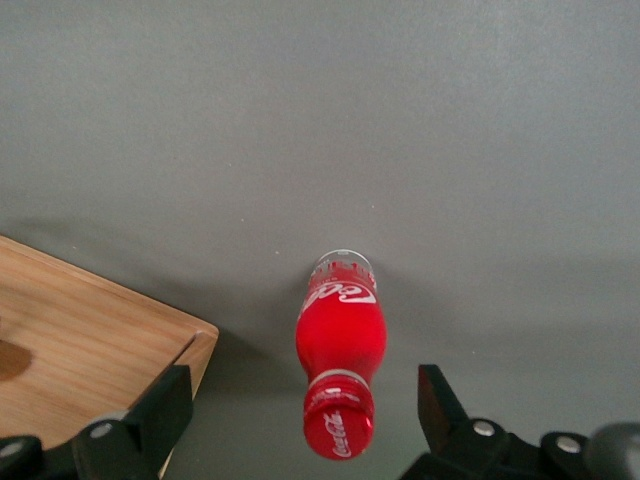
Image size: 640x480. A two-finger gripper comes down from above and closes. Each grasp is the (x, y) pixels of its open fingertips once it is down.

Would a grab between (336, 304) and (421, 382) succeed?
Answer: No

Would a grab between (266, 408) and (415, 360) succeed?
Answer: Yes

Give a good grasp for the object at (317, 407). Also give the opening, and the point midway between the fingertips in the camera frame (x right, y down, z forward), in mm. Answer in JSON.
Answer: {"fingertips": [[284, 384], [395, 384]], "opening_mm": 50, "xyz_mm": [7, 65, 173]}

